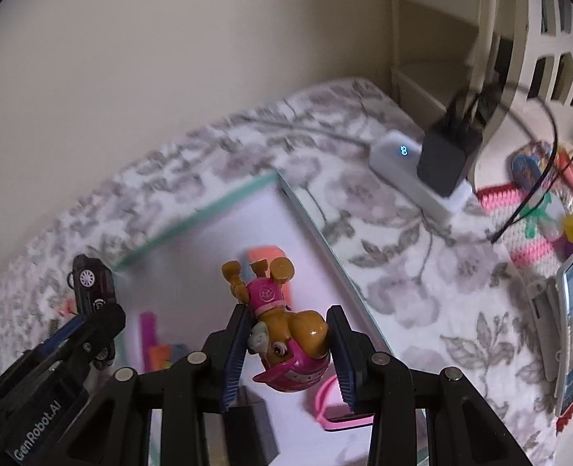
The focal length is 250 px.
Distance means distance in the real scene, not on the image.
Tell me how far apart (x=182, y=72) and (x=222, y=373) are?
0.41 m

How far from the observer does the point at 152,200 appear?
317mm

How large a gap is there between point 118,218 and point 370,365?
15.06 inches

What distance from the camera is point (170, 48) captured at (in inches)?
10.74

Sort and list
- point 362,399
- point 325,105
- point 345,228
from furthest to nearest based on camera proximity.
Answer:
1. point 325,105
2. point 345,228
3. point 362,399

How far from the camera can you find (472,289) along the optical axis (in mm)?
179

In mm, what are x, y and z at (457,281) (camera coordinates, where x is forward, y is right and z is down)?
(187, 156, 42)

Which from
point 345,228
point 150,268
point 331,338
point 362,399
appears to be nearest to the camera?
point 362,399

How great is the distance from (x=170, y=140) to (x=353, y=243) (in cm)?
35.3

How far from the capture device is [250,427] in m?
0.13

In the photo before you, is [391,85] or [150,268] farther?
[391,85]

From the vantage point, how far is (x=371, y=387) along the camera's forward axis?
6.6cm

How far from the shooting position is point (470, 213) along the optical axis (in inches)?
8.47

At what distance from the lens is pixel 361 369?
0.231 ft

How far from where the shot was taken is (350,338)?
8.9 cm

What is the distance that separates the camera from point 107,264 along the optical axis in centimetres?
28.2

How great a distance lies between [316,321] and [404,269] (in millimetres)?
139

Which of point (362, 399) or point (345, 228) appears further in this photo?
point (345, 228)

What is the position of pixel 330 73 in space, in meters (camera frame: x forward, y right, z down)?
(0.379, 0.079, -0.288)

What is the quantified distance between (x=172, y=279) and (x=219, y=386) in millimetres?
205

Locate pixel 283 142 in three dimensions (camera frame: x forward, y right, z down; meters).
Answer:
(0.314, -0.004, -0.119)

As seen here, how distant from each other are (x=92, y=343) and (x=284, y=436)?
15.9 centimetres

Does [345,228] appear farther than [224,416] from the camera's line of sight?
Yes
